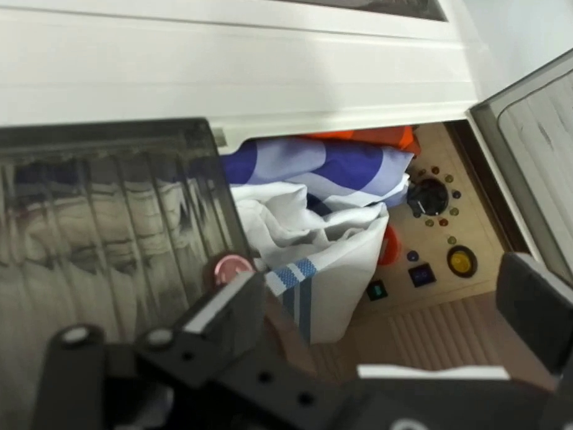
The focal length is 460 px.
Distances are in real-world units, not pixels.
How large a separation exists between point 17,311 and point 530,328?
6.08 inches

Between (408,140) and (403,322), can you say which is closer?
(408,140)

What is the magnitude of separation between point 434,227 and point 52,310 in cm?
25.6

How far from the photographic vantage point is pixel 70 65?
158mm

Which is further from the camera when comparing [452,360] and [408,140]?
[452,360]

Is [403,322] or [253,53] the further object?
[403,322]

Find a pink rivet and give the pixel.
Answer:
(231, 267)

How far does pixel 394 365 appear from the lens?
41.2 centimetres

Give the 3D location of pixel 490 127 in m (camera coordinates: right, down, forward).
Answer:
(0.124, -0.053, 0.277)

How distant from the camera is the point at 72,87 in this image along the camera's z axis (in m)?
0.156

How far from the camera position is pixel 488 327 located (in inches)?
13.08

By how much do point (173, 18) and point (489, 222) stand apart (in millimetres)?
221

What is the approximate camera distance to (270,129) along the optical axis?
202mm

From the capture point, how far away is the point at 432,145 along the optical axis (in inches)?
12.18

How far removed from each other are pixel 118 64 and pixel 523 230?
235 mm

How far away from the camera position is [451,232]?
1.031ft

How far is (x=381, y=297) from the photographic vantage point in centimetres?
38.1

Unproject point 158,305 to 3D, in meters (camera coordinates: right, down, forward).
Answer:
(-0.042, 0.030, 0.150)

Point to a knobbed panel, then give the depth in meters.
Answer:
(466, 210), 0.302 meters
